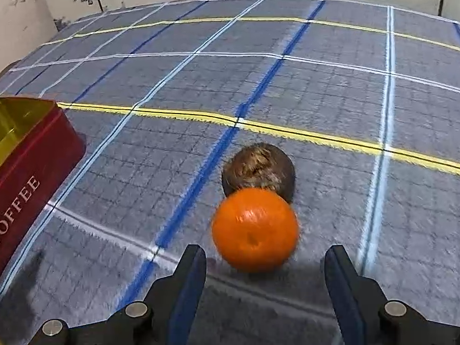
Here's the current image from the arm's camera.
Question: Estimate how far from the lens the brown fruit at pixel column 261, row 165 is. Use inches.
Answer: 5.8 in.

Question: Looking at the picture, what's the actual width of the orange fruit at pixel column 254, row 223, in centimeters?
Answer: 3.7 cm.

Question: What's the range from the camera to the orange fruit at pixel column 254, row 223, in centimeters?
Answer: 11.9 cm.

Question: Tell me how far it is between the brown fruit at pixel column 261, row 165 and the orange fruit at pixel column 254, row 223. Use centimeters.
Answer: 3.8 cm.

